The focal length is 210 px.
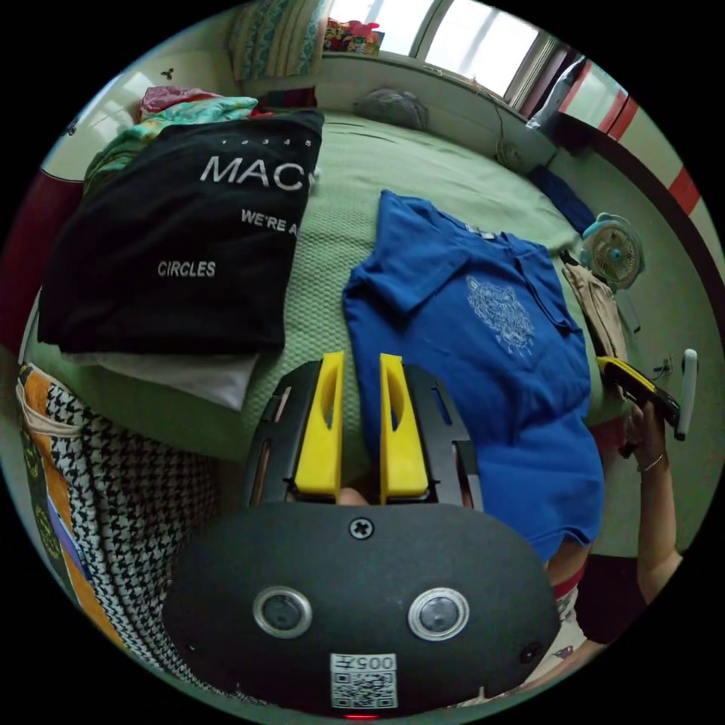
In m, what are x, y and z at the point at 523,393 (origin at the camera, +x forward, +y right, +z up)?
(0.242, 0.220, -0.035)

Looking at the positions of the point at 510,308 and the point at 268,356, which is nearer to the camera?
the point at 268,356

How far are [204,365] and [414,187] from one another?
0.488 metres

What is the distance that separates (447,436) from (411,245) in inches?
10.52

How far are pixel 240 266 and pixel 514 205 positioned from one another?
81.2cm

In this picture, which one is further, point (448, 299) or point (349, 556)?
point (448, 299)

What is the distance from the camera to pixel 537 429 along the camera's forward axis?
0.812 feet

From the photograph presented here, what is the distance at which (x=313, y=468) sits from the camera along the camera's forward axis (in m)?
0.067

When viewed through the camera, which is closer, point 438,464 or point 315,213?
point 438,464

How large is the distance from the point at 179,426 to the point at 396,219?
1.309 ft

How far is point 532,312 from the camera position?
29.2 centimetres

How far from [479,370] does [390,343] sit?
11.9 centimetres

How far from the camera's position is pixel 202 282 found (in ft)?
0.470

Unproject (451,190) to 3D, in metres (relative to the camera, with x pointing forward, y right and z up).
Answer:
(0.381, 0.215, 0.431)

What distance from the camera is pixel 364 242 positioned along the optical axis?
10.27 inches

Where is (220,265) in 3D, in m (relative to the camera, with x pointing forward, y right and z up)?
(0.149, -0.127, 0.091)

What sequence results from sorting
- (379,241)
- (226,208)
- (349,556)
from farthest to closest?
(379,241) → (226,208) → (349,556)

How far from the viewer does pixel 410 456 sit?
2.82 inches

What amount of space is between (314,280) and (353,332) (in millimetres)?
81

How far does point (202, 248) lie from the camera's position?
0.138m

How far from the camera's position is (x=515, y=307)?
11.16 inches

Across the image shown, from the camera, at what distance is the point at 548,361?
0.261m

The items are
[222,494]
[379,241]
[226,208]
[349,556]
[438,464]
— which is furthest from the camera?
[222,494]
